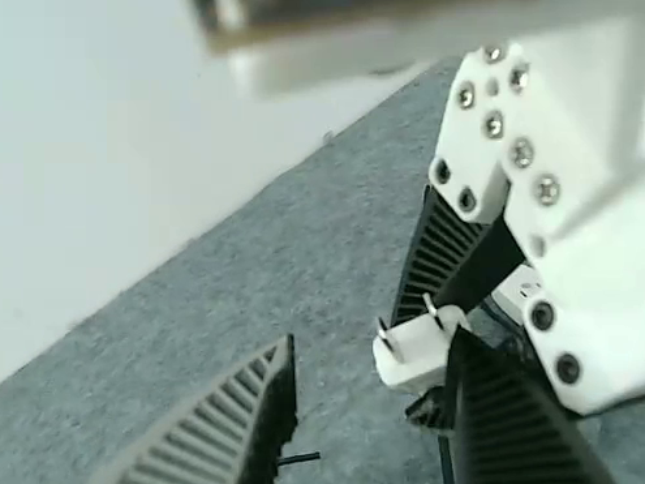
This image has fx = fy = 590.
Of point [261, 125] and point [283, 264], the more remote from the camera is point [261, 125].
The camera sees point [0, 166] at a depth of 45.0 centimeters.
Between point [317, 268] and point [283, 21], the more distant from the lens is point [317, 268].
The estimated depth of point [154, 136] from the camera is 51.9 centimeters.
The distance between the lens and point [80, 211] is 49.6 centimeters.
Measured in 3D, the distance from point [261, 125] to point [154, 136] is 11.0 centimeters.
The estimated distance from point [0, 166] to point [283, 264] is 22.3 centimeters.
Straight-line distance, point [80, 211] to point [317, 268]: 20.0 centimeters.
